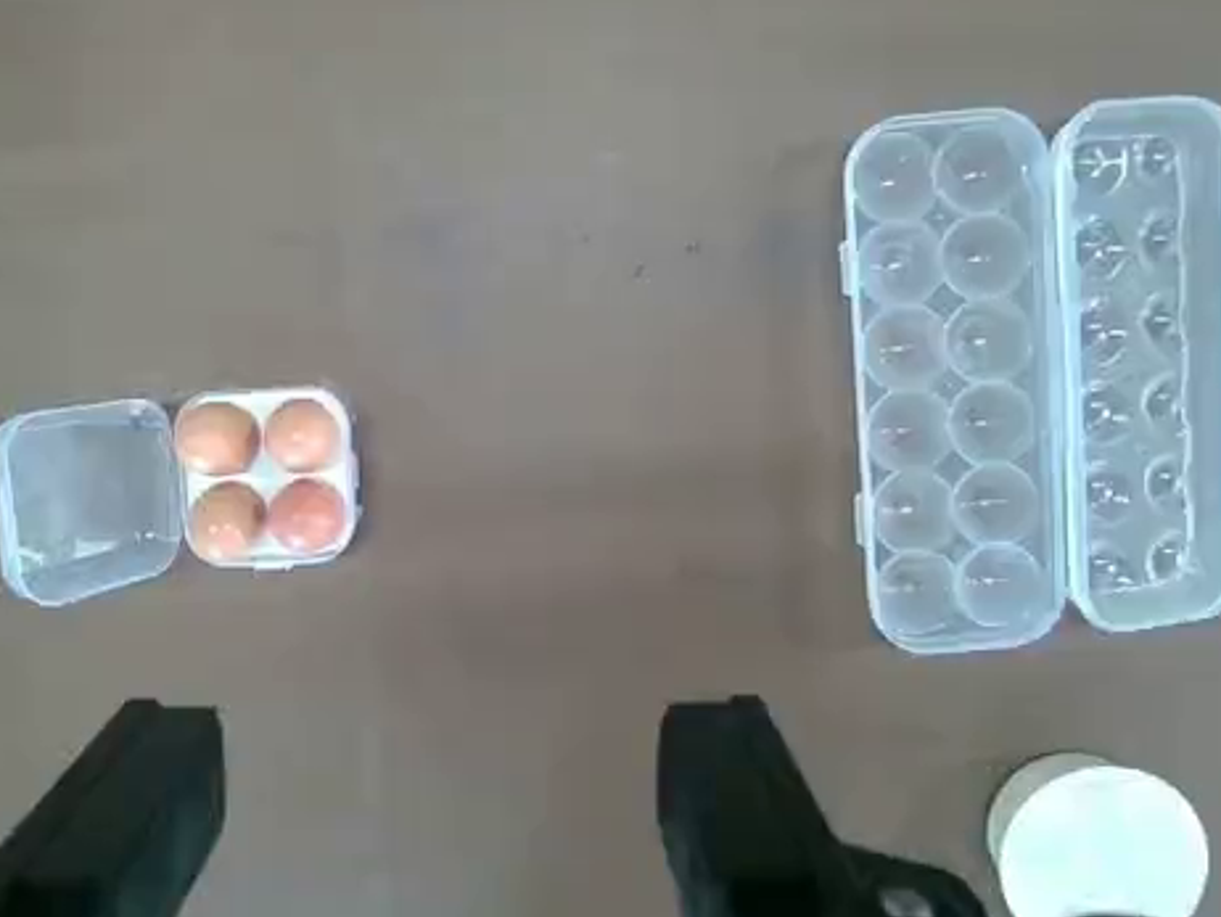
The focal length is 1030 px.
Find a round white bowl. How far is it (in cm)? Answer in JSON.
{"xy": [1092, 844], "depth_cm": 59.8}
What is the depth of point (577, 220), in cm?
60.5
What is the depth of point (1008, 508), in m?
0.595
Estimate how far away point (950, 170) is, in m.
0.575
